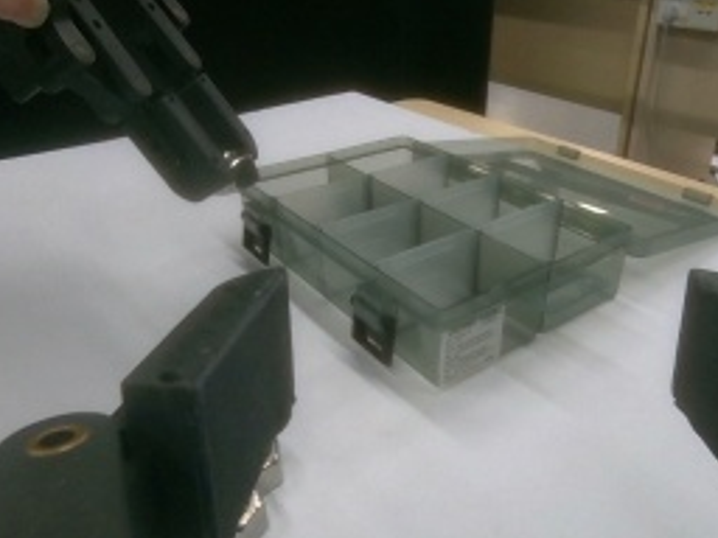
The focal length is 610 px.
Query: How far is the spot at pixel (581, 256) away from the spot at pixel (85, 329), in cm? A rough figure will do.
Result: Looks like 24 cm.
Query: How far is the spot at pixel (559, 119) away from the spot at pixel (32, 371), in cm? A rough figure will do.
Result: Looks like 204 cm.
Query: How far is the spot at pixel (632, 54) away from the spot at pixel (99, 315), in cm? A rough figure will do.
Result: Looks like 169 cm.
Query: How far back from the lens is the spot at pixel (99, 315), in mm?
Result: Somewhere near 323 mm.
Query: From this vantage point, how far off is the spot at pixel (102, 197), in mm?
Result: Around 452 mm.
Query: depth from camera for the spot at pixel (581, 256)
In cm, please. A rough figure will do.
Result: It's 27 cm away.
